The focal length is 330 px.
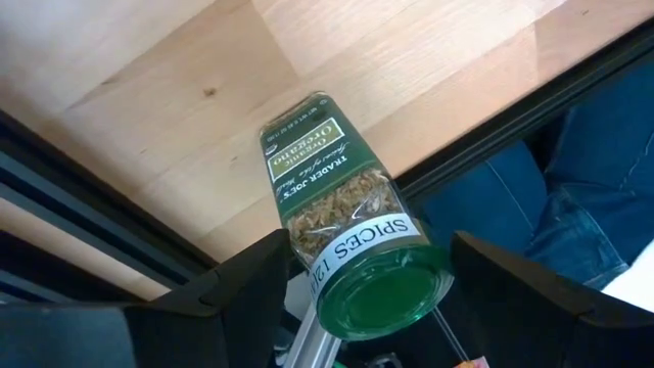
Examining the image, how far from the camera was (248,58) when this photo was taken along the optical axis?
15.2 cm

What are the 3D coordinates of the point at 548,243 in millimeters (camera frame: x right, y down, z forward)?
(418, 108, 628)

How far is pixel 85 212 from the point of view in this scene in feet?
0.498

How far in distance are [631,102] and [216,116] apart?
0.666 meters

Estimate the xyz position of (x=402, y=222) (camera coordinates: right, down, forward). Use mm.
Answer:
(21, 10, 97)

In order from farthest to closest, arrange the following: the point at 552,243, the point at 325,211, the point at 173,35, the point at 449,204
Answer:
1. the point at 552,243
2. the point at 449,204
3. the point at 173,35
4. the point at 325,211

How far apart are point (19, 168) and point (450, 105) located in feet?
0.702

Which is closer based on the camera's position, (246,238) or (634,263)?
(246,238)

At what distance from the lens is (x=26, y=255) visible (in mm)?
169

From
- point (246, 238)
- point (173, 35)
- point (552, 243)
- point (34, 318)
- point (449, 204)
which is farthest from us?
point (552, 243)

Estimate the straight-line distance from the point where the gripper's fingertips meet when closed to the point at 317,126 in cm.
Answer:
5.9

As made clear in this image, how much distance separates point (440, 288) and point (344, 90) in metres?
0.114

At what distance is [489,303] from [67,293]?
20.9 cm

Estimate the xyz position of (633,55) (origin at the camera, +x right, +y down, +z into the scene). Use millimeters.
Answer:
(195, -85, 210)

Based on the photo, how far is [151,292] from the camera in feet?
0.722

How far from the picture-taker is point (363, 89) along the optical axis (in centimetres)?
17.8

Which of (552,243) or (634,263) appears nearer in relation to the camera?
(634,263)

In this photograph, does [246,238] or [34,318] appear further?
[246,238]

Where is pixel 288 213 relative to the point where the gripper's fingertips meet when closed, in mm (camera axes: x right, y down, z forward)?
(-25, -10, 7)

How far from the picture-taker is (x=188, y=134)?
6.52 inches

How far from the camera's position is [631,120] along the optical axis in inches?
21.52

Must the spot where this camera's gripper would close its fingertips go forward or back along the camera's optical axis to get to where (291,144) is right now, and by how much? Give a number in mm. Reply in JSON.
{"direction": "forward", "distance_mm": 35}

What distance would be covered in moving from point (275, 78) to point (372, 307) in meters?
0.115

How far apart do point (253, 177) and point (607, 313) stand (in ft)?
0.543

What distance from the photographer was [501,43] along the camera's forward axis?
18.5 cm

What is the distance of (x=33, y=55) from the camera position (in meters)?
0.129

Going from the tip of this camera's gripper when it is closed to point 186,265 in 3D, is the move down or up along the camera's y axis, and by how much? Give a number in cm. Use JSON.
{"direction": "down", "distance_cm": 2.7}
